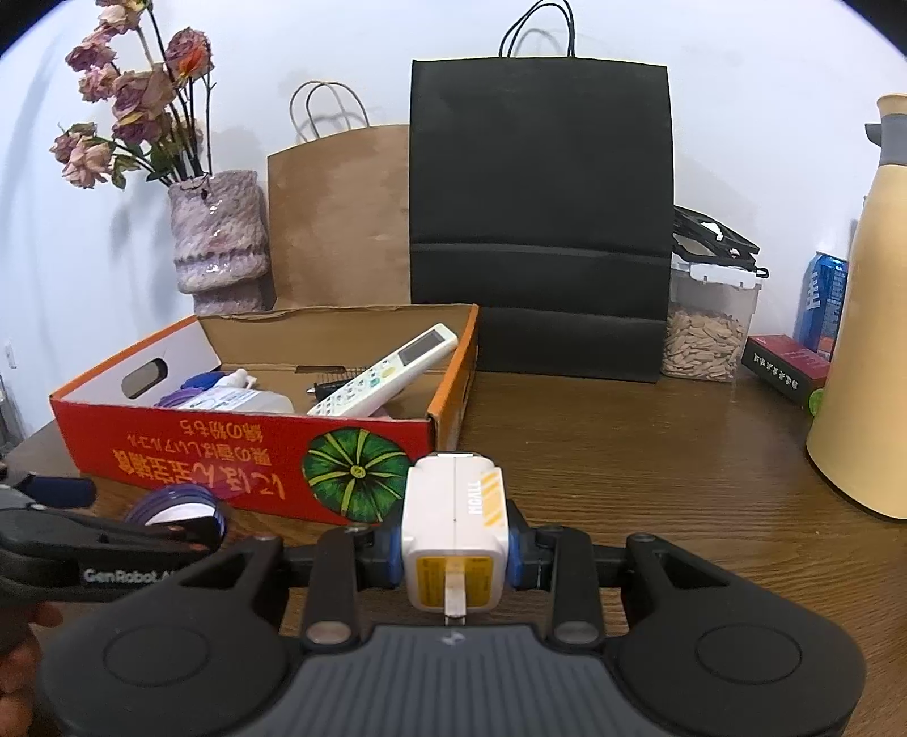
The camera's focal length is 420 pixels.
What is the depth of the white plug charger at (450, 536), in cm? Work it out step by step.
Physical span: about 2.9 cm
Endpoints: (401, 536), (509, 536)
Span in pixels = 509 - 401 = 108 px
Depth = focal length * physical span / span in pixels = 420 * 2.9 / 108 = 11.3 cm
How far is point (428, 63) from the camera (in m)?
0.307
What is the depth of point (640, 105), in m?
0.281
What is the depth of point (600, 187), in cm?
32.7
